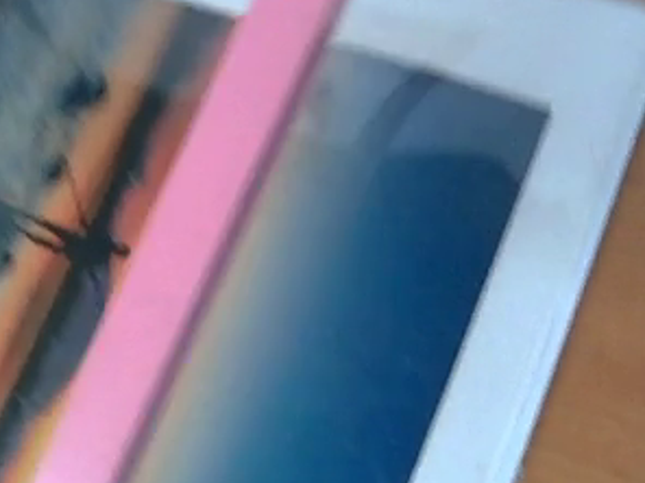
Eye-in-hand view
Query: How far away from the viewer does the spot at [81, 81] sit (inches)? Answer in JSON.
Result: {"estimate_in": 13.5}
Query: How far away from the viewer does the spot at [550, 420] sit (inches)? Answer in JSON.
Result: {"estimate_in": 11.4}
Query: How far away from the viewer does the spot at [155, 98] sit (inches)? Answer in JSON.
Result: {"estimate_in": 13.3}
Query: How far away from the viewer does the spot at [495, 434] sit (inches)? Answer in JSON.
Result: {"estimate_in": 11.4}
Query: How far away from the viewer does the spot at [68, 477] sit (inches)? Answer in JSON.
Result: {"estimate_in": 8.0}
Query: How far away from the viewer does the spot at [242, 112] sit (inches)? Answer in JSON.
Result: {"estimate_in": 8.3}
